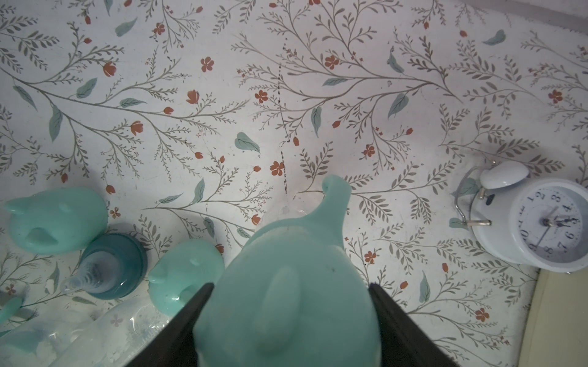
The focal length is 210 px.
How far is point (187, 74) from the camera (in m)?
0.245
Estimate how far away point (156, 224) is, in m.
0.241
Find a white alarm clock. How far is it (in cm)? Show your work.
Pixel: (527, 214)
Edge pixels: (515, 262), (533, 178)
Apparent span = √((533 - 515)² + (262 - 178)²) = 86 px
True span ≈ 7.9 cm
Distance from the camera = focal length × true span / apparent span = 210 × 7.9 / 86 = 19.3 cm
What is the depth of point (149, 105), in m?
0.245
